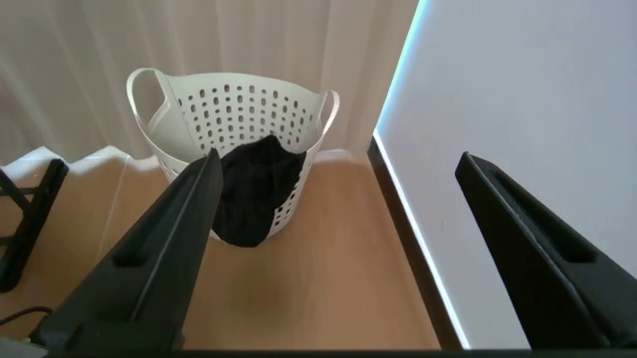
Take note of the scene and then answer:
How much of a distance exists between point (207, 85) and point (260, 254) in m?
0.480

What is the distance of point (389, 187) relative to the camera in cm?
102.0

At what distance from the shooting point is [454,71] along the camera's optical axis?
69.6 cm

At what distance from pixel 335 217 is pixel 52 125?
83.5 centimetres

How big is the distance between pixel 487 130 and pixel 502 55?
13.5 centimetres

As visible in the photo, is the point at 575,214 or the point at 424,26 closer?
the point at 575,214

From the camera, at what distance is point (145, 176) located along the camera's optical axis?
39.68 inches

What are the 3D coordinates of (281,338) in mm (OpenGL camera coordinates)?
(-88, -363, -737)

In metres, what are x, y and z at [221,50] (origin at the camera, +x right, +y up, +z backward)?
(-0.252, 0.337, -0.825)

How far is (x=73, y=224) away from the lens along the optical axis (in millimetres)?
865

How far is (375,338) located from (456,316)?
191 millimetres

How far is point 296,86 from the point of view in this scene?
34.16 inches

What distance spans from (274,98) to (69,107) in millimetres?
568

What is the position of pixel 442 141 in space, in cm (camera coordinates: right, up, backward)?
(28.7, 9.1, -75.3)

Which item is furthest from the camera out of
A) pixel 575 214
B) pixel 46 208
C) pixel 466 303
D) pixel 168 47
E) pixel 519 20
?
pixel 46 208

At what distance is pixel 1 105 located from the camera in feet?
2.796

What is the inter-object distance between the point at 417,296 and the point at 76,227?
3.068 feet

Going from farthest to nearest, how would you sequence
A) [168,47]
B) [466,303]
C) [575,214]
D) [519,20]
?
[168,47]
[466,303]
[519,20]
[575,214]

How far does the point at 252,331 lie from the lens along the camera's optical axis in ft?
2.430

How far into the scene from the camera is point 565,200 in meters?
0.462

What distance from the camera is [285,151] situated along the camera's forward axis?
670 millimetres

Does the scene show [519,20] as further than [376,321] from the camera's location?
No

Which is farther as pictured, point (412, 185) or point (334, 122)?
point (334, 122)
